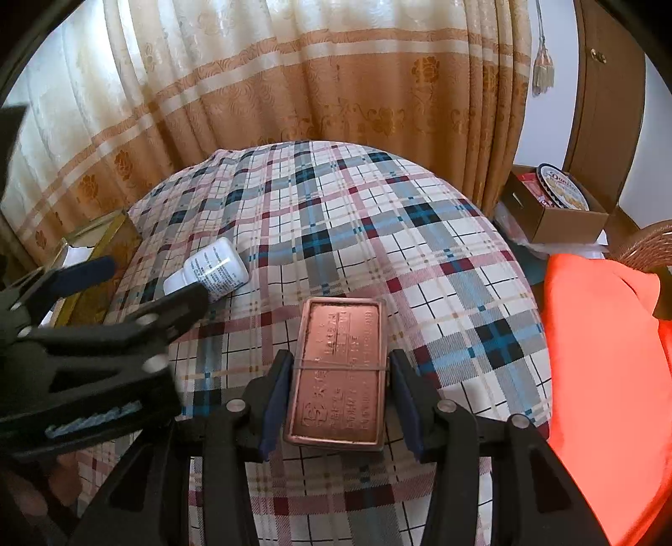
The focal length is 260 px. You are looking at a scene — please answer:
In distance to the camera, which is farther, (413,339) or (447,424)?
(413,339)

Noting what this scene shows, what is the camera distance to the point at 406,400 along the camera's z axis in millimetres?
85

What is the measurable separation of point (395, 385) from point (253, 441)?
0.06 m

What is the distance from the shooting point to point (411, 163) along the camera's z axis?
0.756 ft

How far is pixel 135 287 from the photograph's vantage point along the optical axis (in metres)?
0.20

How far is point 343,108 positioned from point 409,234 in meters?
0.47

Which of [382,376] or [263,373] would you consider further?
[263,373]

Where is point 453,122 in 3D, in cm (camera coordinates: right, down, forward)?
(27.7, -40.2, 48.2)

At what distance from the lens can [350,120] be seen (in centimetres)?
50.5

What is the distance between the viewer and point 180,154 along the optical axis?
458mm

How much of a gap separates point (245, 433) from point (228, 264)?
0.12m

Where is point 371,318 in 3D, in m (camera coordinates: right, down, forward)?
(0.015, 0.014, 0.123)

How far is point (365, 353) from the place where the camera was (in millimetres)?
113

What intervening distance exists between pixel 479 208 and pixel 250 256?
732 millimetres

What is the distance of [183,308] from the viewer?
98 mm

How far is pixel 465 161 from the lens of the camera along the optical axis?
0.56 metres

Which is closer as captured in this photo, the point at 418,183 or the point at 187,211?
the point at 418,183

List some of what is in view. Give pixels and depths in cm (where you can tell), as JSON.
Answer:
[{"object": "flat copper-coloured tin", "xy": [340, 370], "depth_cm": 11.0}, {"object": "cardboard box", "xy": [558, 214]}, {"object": "orange cloth", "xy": [608, 360]}]
